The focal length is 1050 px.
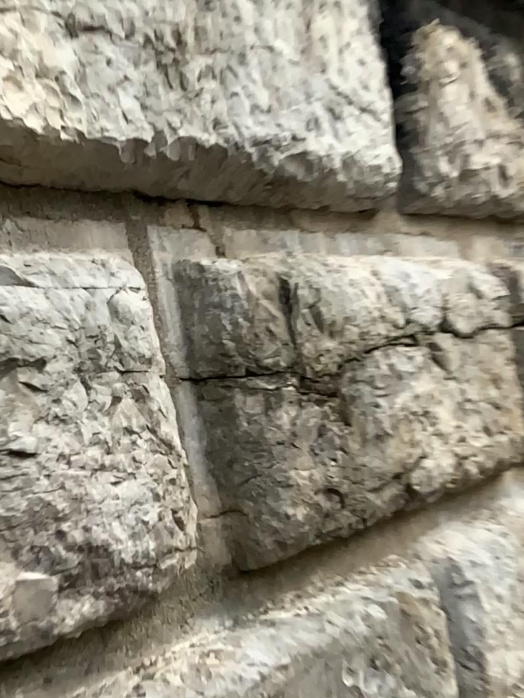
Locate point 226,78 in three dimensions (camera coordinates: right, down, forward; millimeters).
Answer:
(-39, -304, 1213)

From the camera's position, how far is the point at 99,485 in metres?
0.94

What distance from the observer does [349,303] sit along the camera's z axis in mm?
1328

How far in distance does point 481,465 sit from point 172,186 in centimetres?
72

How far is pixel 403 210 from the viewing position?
5.38ft

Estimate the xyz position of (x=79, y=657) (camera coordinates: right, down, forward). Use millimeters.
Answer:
(-178, 300, 1006)

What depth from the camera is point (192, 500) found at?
113cm

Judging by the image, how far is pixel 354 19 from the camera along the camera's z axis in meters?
1.46

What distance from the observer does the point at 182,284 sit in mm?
1188

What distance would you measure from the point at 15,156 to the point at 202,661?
0.53 m

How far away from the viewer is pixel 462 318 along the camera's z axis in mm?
1591

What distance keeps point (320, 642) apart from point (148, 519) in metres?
0.30

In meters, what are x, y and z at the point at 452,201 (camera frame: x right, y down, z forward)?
(0.30, -0.24, 1.69)

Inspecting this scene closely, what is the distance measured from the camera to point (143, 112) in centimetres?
111

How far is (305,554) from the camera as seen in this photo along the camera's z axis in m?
1.33
